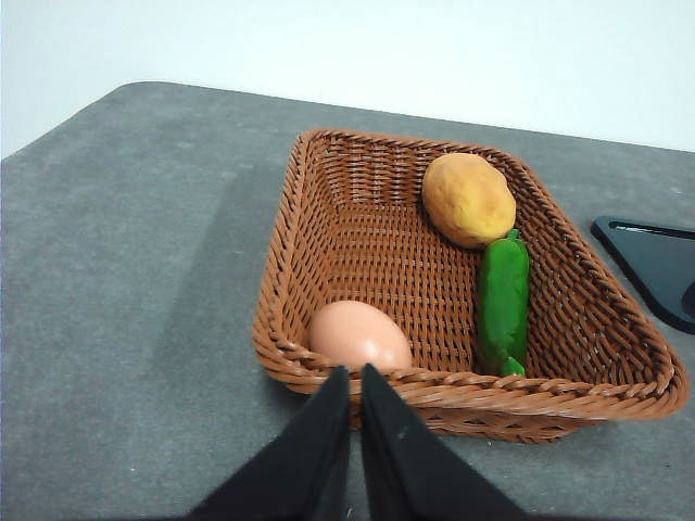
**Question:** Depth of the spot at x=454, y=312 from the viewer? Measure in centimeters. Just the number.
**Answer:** 32.0

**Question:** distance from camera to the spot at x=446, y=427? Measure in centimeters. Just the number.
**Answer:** 24.2

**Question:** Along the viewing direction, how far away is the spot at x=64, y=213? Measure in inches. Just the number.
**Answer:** 14.9

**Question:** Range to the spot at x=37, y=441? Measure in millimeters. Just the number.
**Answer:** 221

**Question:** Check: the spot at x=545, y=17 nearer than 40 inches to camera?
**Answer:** yes

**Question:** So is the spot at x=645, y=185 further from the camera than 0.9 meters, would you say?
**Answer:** no

